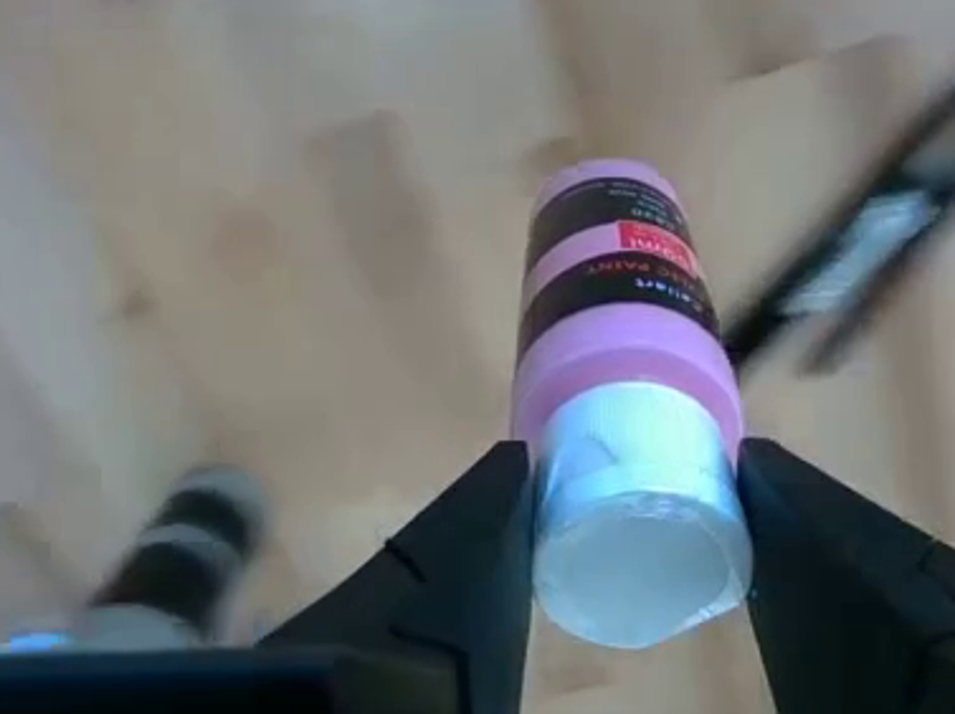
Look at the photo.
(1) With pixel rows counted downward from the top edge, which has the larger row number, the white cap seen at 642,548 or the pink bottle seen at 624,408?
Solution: The white cap.
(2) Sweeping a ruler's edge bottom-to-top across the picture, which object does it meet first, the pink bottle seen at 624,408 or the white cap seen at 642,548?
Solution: The white cap.
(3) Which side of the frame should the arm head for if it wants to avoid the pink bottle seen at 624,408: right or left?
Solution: Left.
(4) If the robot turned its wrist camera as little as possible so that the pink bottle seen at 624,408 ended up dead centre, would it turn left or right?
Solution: Right.
